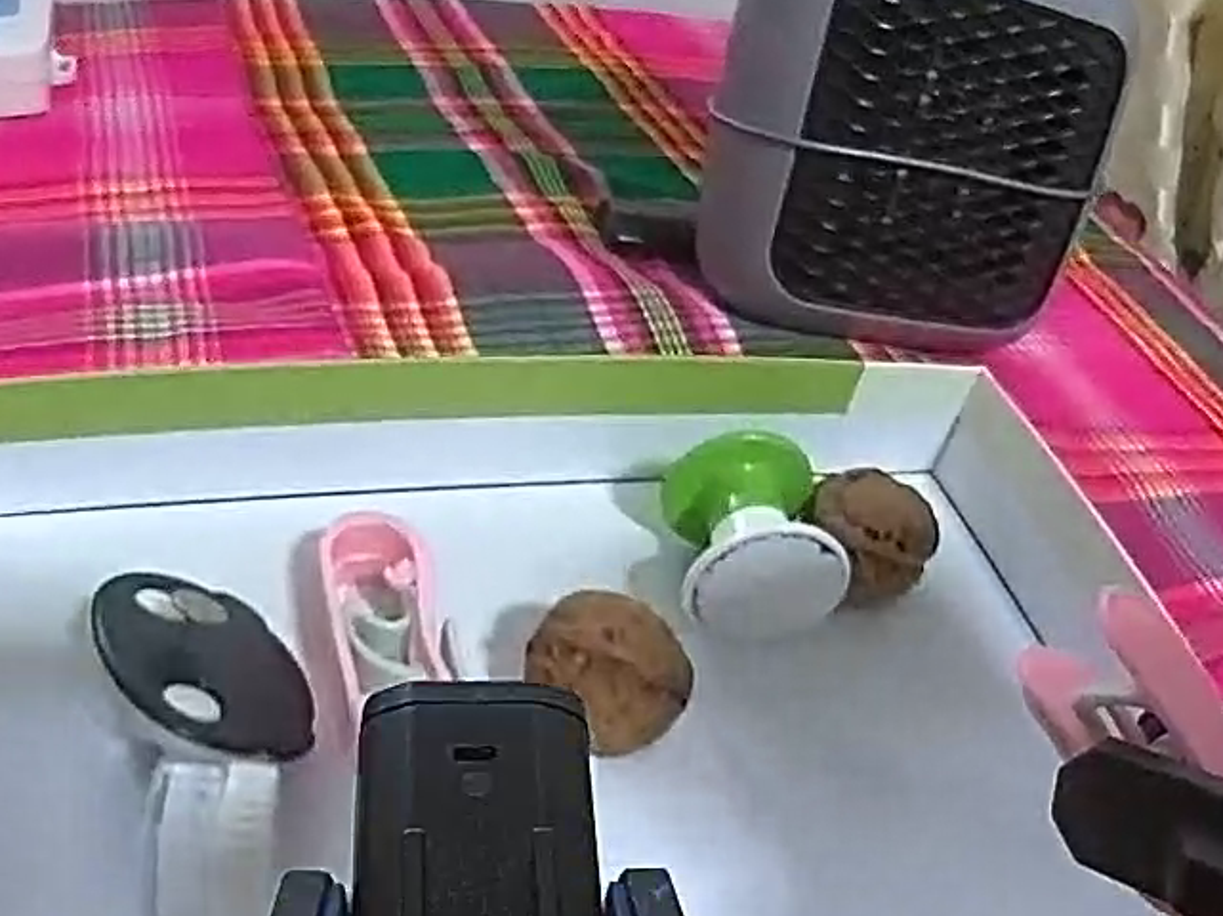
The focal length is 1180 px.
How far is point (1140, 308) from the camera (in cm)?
39.7
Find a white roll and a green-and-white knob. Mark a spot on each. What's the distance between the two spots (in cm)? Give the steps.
White roll: pixel (208, 829), depth ≈ 16.3 cm
Green-and-white knob: pixel (752, 533), depth ≈ 21.6 cm
Difference in the image plane ≈ 10.1 cm
Depth difference = 21.6 - 16.3 = 5.3 cm
Distance = √(difference in the image plane² + depth difference²) = √(10.1² + 5.3²) = 11.4 cm
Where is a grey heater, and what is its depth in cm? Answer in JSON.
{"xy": [924, 151], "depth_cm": 27.5}
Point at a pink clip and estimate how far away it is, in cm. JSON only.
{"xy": [371, 609], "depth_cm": 21.4}
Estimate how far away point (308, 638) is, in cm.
22.1
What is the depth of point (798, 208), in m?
0.28
